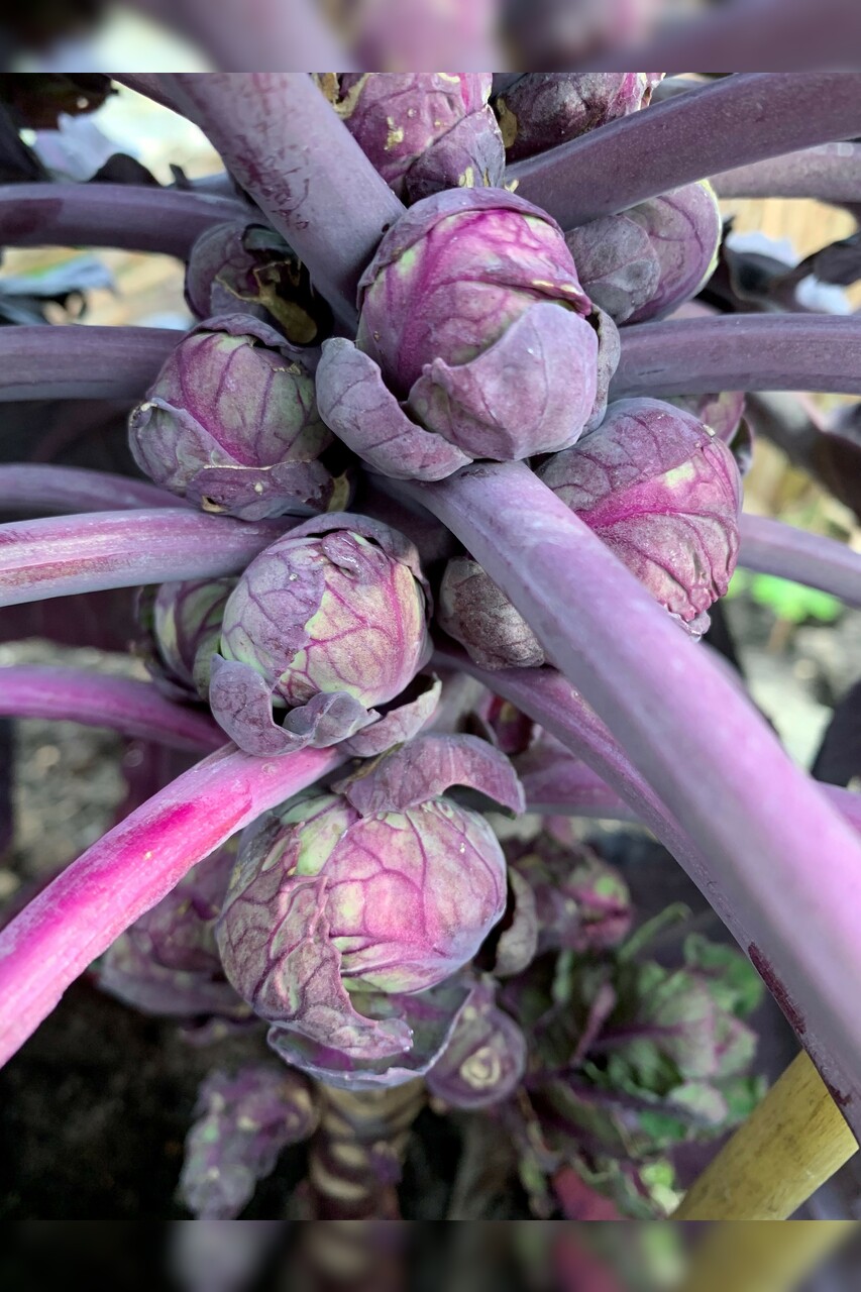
Quick one: depth of the surface at (x=284, y=1098)? A rough figure will do.
I'd estimate 26 cm.
Looking at this photo, what's the depth of the surface at (x=794, y=125)? A rough figure will do.
Estimated at 17 cm.
I want to know how far the purple brussels sprout at (x=367, y=895) is from the surface at (x=365, y=430). A rough figure will do.
Estimated: 6 cm.
Is the yellow stick at (x=774, y=1154) more distant from the camera than 40 cm?
No.
Give the 3D distance separating the surface at (x=284, y=1098) and the yellow stick at (x=774, y=1154). A rough figure will do.
10 cm
Give me the direct distance from the surface at (x=598, y=174) to the surface at (x=794, y=125). A rough figure will do.
Just about 3 cm.
What's the distance from my viewpoint to the purple brussels sprout at (x=367, y=895)? A rough figure will do.
Its depth is about 19 cm.
